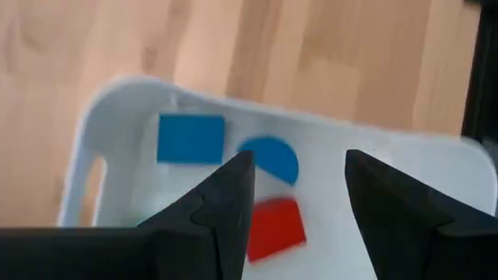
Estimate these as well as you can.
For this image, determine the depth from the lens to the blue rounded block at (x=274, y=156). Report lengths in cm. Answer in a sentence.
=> The depth of the blue rounded block at (x=274, y=156) is 21.8 centimeters.
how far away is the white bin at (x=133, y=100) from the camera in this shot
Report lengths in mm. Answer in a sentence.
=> From the viewpoint of this photo, the white bin at (x=133, y=100) is 153 millimeters away.
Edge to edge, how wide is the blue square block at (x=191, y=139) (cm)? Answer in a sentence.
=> For the blue square block at (x=191, y=139), the width is 4.0 centimeters.
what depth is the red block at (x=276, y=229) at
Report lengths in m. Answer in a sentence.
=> From the viewpoint of this photo, the red block at (x=276, y=229) is 0.200 meters away.
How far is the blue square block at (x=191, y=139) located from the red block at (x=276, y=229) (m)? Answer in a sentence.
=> Between the blue square block at (x=191, y=139) and the red block at (x=276, y=229), the distance is 0.080 meters.
